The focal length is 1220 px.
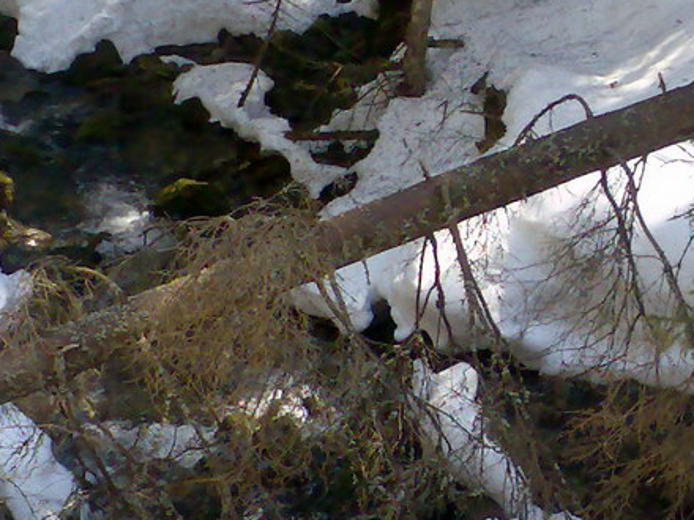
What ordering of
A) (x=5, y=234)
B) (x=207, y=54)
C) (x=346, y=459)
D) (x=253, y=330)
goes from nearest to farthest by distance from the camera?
(x=253, y=330) → (x=346, y=459) → (x=5, y=234) → (x=207, y=54)

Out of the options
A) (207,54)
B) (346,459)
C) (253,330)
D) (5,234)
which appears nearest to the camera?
(253,330)

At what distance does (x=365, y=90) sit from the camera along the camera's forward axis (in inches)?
379

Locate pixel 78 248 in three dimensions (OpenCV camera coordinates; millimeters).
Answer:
(-1918, -82, 8789)

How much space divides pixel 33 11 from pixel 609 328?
657cm

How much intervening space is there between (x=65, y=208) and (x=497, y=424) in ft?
16.1

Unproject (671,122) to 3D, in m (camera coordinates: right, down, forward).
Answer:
(1.40, -0.59, 5.21)

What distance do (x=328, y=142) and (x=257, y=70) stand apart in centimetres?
93

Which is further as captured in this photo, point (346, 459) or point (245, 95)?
point (245, 95)

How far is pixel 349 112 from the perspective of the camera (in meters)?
9.61

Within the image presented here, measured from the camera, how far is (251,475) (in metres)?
5.71

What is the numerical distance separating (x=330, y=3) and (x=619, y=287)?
5.80m

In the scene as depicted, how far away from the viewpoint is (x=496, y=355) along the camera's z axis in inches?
223

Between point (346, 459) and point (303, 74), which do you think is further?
point (303, 74)

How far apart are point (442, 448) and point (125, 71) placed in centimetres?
588

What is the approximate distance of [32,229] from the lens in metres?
8.96

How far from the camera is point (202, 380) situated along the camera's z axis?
18.7ft

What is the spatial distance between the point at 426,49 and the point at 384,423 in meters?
4.41

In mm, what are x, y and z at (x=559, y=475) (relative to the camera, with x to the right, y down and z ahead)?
(988, 1002, 5597)

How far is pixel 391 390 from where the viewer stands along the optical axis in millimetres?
5540

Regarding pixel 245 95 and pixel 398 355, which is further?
pixel 245 95

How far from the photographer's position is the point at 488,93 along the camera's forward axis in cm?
882

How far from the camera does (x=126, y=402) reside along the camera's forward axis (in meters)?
6.72
